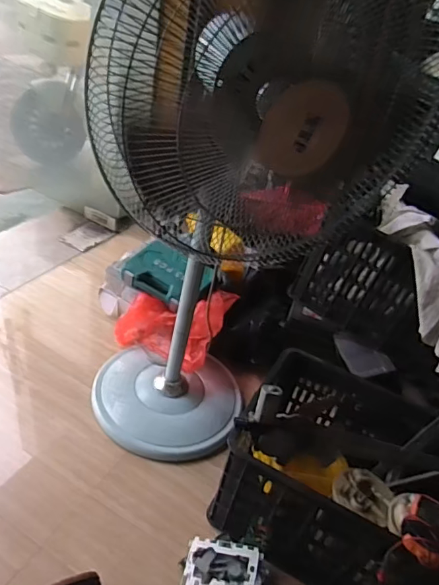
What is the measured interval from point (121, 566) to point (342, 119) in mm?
883

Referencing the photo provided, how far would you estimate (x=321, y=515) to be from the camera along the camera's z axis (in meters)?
0.810

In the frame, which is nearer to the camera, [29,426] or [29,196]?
[29,426]

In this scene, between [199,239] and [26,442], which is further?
[26,442]

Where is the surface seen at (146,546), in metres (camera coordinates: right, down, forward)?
(-0.151, 0.529, 0.917)

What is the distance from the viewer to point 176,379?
3.862ft

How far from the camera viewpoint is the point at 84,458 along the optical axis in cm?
106.4

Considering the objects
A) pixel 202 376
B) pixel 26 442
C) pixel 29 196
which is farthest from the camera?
pixel 29 196

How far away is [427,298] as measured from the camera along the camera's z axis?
103.8 cm

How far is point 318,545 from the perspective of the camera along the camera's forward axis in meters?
0.866

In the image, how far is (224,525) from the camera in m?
0.957

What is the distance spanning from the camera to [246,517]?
91.0 cm

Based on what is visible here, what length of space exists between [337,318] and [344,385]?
0.746ft

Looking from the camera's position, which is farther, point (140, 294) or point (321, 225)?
point (140, 294)

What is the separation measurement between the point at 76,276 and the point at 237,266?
0.591 meters

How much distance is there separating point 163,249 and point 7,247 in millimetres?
682

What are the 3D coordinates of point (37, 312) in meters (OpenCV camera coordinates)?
(-0.581, 0.067, 1.457)

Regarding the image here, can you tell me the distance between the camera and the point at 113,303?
4.790 feet

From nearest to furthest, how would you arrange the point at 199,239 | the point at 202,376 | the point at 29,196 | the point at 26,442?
the point at 199,239
the point at 26,442
the point at 202,376
the point at 29,196

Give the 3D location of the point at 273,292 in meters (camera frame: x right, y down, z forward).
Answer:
(0.168, 0.004, 1.483)

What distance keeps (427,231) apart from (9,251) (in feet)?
4.499

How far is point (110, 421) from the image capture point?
114.3cm

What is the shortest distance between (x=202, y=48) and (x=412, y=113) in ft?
1.068
